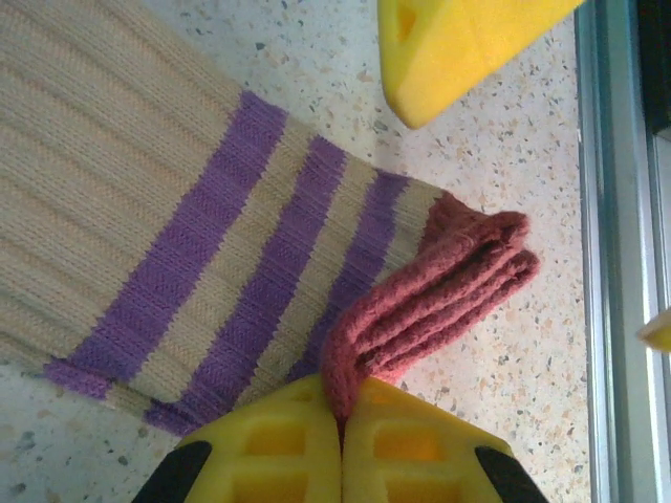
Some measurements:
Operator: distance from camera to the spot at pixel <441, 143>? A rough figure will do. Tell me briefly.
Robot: The spot at pixel <441, 143> sits about 0.14 m away.
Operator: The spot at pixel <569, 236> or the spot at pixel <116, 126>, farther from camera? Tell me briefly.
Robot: The spot at pixel <569, 236>.
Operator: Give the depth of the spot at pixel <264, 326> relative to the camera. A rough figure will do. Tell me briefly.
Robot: I'd say 0.10 m.
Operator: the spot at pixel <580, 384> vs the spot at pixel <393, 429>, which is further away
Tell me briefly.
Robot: The spot at pixel <580, 384> sits farther back.
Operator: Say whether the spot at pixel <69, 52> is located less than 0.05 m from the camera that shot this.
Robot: no
